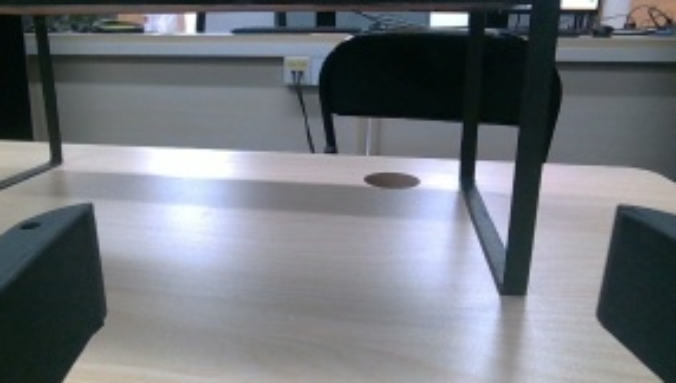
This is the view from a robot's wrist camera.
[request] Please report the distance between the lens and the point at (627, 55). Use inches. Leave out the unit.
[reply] 56.5
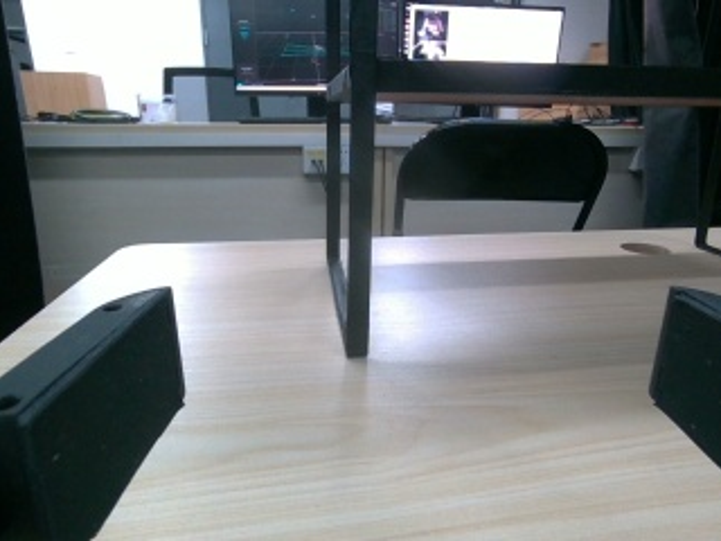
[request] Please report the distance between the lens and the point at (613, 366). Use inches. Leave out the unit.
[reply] 14.5
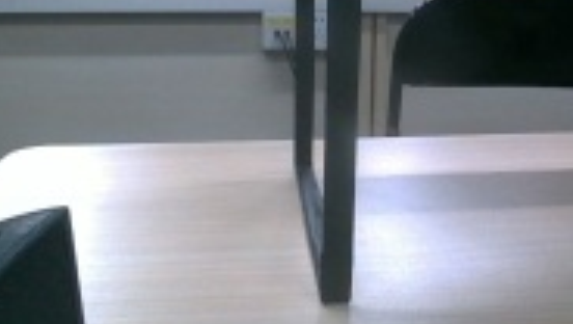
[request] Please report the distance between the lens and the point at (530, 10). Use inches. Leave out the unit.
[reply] 36.6
